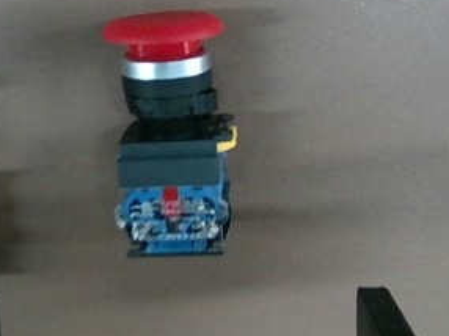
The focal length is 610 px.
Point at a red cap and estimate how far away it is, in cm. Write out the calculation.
Pixel: (157, 36)
Edge pixels: (106, 40), (220, 32)
Size in the image = √((220 − 106)² + (40 − 32)²) = 114 px
Actual size ≈ 3.7 cm
Depth = focal length × actual size ÷ size in the image = 610 × 3.7 ÷ 114 = 19.8 cm
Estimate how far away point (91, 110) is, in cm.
22.5
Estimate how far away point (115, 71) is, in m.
0.222
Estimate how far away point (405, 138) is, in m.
0.220
